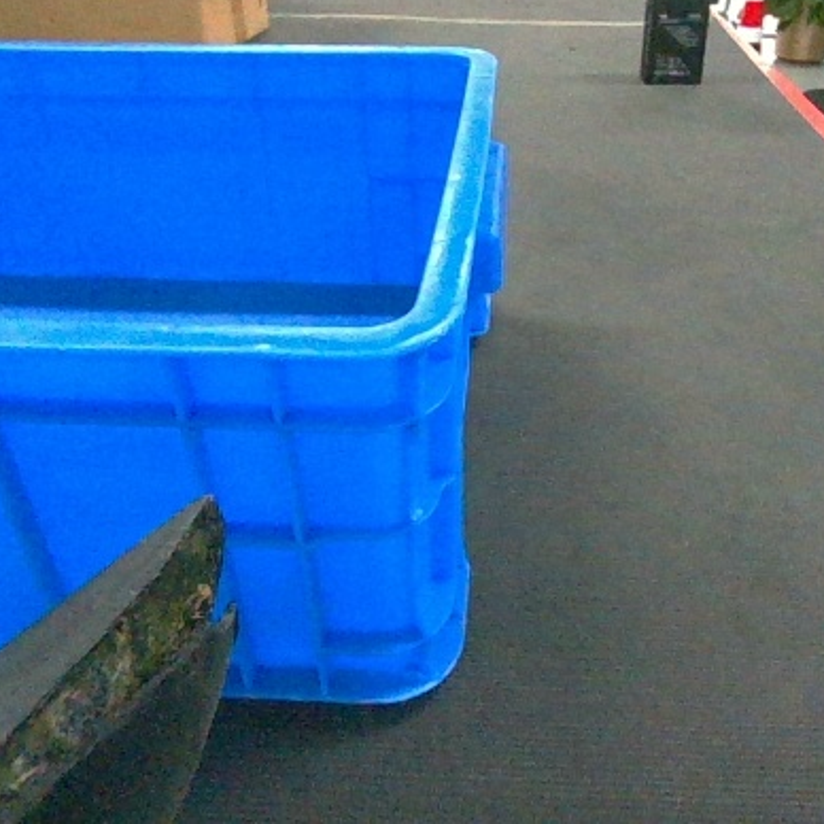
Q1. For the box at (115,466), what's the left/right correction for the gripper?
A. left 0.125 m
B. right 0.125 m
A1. A. left 0.125 m

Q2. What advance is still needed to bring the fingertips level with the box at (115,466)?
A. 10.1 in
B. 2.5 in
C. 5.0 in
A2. C. 5.0 in

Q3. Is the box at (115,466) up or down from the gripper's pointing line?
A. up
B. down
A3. B. down

